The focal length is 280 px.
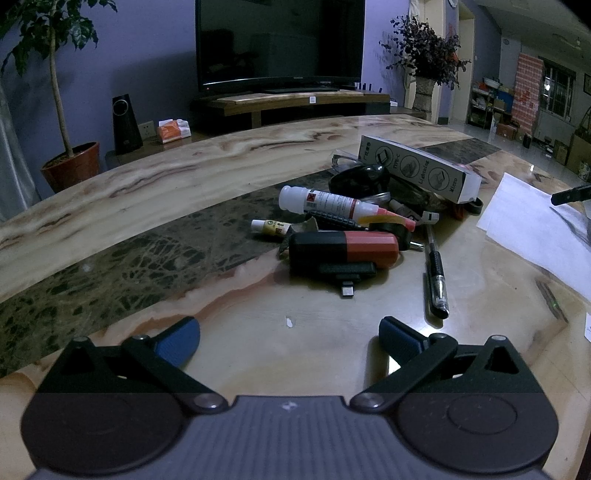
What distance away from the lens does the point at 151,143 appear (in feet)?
3.320

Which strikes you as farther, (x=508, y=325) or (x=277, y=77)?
(x=277, y=77)

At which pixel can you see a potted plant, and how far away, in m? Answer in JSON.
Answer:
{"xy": [70, 166], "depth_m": 0.647}

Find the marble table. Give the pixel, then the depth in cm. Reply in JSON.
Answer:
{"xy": [148, 192], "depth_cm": 31.3}

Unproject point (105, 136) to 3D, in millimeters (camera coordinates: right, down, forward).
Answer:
(-904, -560, 995)

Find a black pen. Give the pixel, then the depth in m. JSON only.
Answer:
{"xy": [435, 275], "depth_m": 0.182}

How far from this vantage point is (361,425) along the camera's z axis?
48 millimetres

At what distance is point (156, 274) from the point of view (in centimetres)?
19.5

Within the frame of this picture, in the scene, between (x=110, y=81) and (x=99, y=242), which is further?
(x=110, y=81)

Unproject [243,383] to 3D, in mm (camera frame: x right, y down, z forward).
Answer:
(-27, 67, 131)

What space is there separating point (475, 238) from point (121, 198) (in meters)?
0.421

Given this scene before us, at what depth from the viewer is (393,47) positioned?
1827 millimetres

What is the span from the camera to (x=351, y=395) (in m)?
0.126

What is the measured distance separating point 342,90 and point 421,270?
1591mm

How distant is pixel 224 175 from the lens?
0.344 meters

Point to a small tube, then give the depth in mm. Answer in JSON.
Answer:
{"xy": [272, 228], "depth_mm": 226}

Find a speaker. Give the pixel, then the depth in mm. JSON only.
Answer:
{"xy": [126, 124], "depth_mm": 879}

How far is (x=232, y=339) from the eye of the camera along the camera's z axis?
0.153 meters

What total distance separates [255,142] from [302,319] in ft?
1.294

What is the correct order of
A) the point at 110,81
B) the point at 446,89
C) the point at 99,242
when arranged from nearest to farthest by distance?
the point at 99,242, the point at 110,81, the point at 446,89

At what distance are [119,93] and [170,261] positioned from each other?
4.209 ft

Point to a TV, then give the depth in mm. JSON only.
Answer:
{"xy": [281, 41], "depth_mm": 1044}

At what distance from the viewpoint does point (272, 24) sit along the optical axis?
3.163 feet
